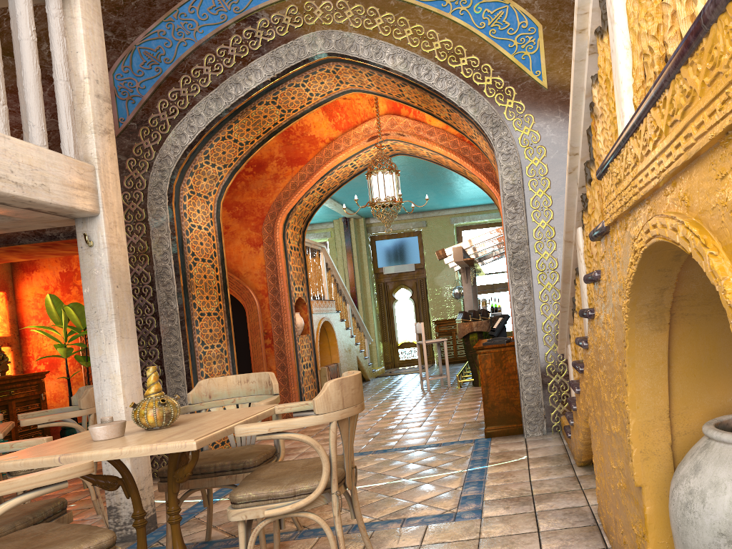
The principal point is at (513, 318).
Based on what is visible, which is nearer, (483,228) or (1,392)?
(1,392)

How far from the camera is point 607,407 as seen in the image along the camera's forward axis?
3107 millimetres

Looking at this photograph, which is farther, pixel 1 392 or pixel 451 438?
pixel 1 392

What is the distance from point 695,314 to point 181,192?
6.49 metres

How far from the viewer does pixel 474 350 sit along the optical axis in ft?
37.4

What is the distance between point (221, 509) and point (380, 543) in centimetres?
202

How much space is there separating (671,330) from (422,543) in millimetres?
2403

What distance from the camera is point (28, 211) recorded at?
4.18m

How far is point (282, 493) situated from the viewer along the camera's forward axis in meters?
3.08

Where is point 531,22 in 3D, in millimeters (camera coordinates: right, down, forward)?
(148, -3227, 6647)

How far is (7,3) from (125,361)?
9.07ft

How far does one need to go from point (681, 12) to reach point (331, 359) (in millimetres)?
11690

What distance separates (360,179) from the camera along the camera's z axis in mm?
12779

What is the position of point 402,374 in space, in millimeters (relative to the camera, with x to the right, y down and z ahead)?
(-2815, 1457, 15620)

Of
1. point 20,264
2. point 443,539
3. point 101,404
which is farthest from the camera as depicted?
point 20,264

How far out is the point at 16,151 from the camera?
12.5ft

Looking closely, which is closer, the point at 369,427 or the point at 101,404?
the point at 101,404

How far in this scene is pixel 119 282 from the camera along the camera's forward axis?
467 centimetres

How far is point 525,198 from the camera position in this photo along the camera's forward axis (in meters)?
6.69

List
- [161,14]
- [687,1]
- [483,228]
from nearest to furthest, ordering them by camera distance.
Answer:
[687,1] < [161,14] < [483,228]

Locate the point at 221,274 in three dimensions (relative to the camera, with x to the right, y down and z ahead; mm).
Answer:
(-3671, -544, 7647)

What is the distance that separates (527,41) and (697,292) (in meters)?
5.35

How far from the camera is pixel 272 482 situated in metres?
3.21
